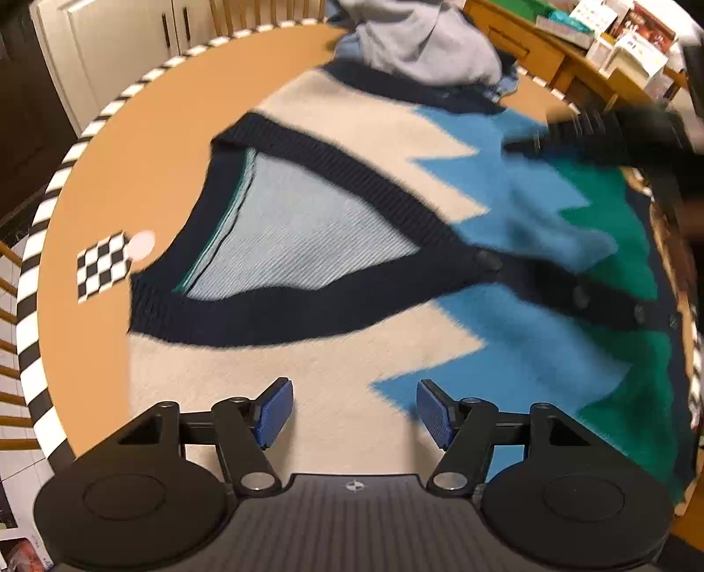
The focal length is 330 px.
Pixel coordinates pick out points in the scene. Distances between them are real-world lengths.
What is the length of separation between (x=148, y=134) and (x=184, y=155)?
0.079 m

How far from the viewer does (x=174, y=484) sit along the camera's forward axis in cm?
5.3

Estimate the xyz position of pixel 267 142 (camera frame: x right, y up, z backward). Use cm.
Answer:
(-7.6, 13.8, -25.1)

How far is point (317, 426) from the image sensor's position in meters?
0.173

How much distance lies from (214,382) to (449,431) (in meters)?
0.136

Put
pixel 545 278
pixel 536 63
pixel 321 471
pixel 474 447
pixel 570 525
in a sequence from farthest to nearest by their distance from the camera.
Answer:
pixel 536 63, pixel 545 278, pixel 321 471, pixel 474 447, pixel 570 525

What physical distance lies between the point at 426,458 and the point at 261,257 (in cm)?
16.5

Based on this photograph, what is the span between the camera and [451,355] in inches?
7.95

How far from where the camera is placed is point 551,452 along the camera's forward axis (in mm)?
64

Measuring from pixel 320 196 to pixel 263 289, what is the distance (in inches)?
3.47

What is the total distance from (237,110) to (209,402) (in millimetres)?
292

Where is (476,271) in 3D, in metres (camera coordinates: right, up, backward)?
(0.084, 0.022, -0.220)

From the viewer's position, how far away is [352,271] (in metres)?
0.217

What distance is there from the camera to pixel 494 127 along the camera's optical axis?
0.319 metres

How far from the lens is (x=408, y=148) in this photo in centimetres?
27.5

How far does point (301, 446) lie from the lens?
6.58 inches

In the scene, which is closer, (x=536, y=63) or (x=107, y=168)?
(x=107, y=168)

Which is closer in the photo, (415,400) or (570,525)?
(570,525)

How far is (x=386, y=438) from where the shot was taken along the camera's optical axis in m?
0.176

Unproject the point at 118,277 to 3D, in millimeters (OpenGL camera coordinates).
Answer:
(-178, 19, -198)

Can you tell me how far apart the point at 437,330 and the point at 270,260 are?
0.119 meters

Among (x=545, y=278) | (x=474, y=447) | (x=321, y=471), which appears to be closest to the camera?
(x=474, y=447)

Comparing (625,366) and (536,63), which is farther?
(536,63)
